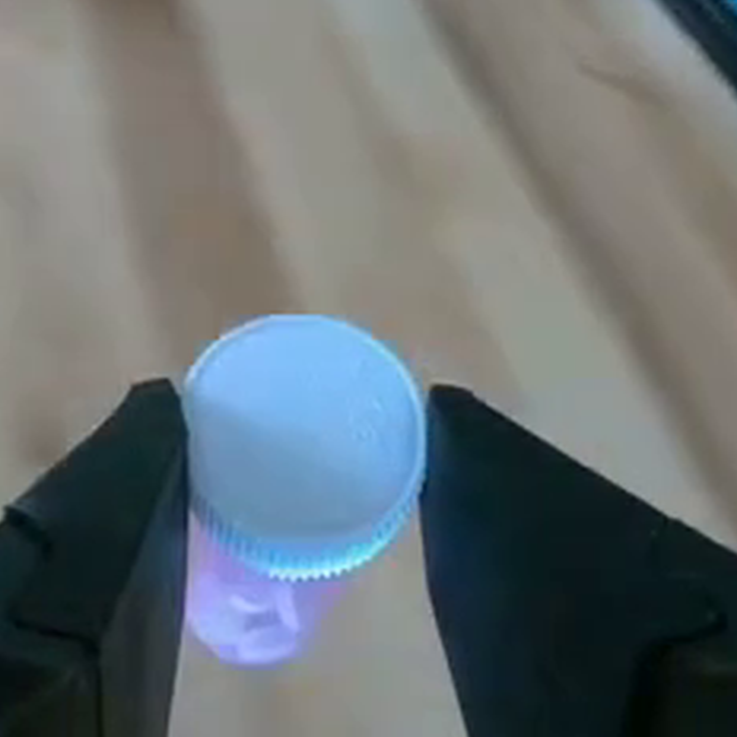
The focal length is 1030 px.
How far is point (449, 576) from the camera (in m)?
0.092
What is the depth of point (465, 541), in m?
0.088
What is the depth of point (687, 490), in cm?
27.3
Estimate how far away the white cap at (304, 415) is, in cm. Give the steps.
True size ≈ 2.6 cm
Opposite edges: (304, 316), (304, 576)
Size in the image = 576 − 316 = 260 px
Distance from the camera = focal length × true size ÷ size in the image = 1030 × 2.6 ÷ 260 = 10.3 cm
